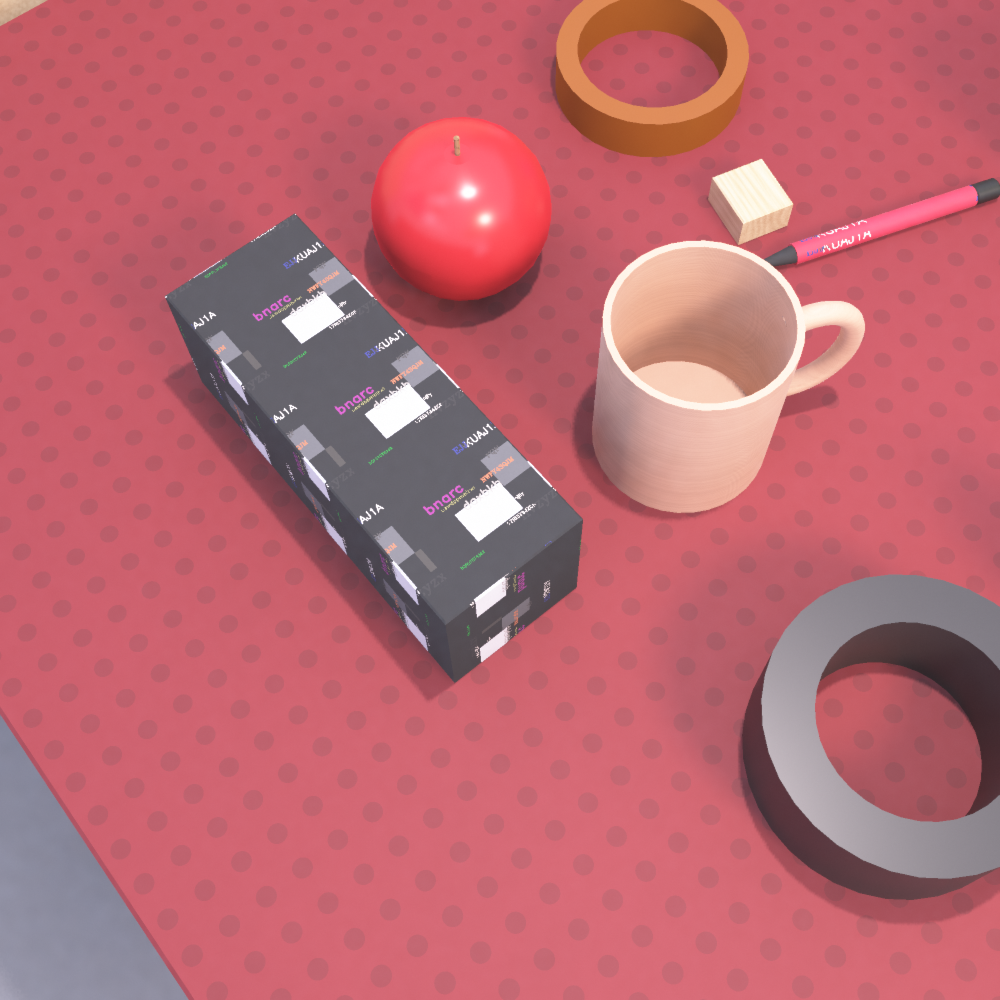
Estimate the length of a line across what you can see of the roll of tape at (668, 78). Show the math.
Physical size ≈ 9.4 cm
Edges: (556, 78), (744, 78)
Apparent size = 744 - 556 = 188 px
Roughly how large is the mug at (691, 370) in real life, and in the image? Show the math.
Physical size ≈ 11.6 cm
Edges: (607, 475), (773, 268)
Apparent size = √((773 - 607)² + (475 - 268)²) = 265 px
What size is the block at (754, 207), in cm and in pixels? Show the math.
Physical size ≈ 3.5 cm
Edges: (730, 171), (770, 231)
Apparent size = √((770 - 730)² + (231 - 171)²) = 72 px
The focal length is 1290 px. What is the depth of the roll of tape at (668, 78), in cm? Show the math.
Depth = focal length × physical size / apparent size = 1290 × 9.4 / 188 = 64.5 cm
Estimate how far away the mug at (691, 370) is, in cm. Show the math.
Depth = focal length × physical size / apparent size = 1290 × 11.6 / 265 = 56.5 cm
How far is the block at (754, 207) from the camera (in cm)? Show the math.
Depth = focal length × physical size / apparent size = 1290 × 3.5 / 72 = 62.7 cm
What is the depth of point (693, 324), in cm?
57.2
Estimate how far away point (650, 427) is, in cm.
51.3
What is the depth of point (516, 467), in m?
0.502
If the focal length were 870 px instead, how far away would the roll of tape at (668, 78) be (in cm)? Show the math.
Depth = focal length × physical size / apparent size = 870 × 9.4 / 188 = 43.5 cm
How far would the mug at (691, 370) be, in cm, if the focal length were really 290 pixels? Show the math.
Depth = focal length × physical size / apparent size = 290 × 11.6 / 265 = 12.7 cm
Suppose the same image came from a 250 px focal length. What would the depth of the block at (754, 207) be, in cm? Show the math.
Depth = focal length × physical size / apparent size = 250 × 3.5 / 72 = 12.2 cm
